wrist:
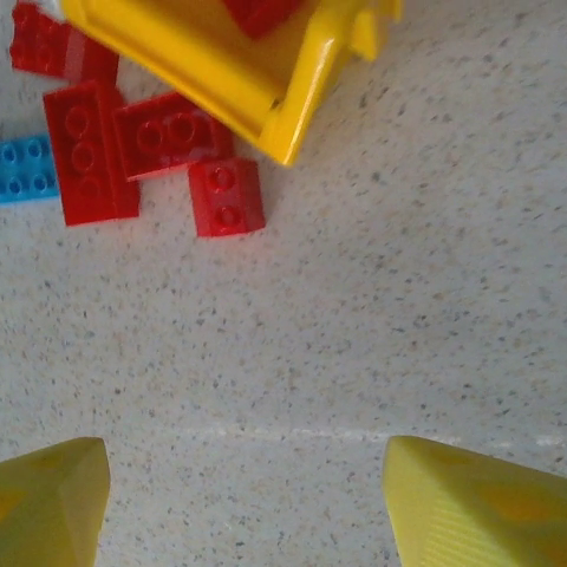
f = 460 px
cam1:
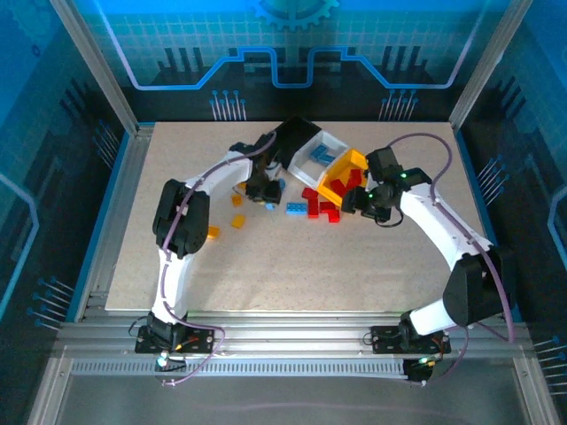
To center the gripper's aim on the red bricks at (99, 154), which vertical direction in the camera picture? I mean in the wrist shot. up
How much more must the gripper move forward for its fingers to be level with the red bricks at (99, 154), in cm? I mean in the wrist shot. about 15.3 centimeters
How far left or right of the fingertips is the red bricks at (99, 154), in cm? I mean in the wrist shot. 6.7 centimeters to the left
